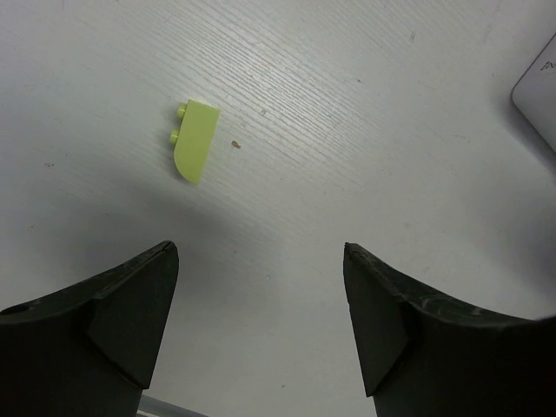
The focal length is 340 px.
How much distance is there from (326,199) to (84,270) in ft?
0.599

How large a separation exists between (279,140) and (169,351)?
183mm

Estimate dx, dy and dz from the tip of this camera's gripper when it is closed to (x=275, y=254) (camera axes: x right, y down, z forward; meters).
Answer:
(0.009, 0.016, 0.117)

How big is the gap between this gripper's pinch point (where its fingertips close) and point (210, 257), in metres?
0.114

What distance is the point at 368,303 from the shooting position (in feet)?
0.357

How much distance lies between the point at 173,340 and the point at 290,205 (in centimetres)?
13.9

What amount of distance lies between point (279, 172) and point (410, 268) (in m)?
0.148

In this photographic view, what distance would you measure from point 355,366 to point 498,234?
7.03 inches

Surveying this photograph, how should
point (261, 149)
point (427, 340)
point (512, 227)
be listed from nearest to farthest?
1. point (427, 340)
2. point (261, 149)
3. point (512, 227)

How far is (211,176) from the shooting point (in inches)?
9.49

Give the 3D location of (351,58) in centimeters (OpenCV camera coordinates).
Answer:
(5.7, -11.0, 24.3)

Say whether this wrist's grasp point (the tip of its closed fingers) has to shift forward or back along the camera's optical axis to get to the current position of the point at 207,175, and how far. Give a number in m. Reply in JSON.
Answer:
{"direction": "forward", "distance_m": 0.091}

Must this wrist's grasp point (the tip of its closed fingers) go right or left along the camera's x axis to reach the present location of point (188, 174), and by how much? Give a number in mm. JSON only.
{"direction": "left", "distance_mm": 45}

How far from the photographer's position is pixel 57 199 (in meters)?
0.222

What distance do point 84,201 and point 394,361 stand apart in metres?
0.215

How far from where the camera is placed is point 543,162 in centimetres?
30.2

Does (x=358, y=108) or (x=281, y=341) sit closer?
(x=358, y=108)

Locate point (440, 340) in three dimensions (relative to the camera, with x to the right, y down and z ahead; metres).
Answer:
(0.031, 0.024, 0.062)

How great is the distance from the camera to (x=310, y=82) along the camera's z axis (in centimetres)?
24.1

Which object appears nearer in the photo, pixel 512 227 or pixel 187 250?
pixel 187 250

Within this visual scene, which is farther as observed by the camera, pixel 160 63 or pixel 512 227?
pixel 512 227

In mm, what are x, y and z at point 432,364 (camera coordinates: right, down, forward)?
(31, 30, 66)

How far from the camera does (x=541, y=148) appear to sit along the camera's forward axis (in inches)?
11.77

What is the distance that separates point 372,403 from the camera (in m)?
0.104

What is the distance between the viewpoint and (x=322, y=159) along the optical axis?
25.6 centimetres

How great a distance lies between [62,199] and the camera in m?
0.223

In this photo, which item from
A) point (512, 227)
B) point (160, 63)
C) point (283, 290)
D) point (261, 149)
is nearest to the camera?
point (160, 63)
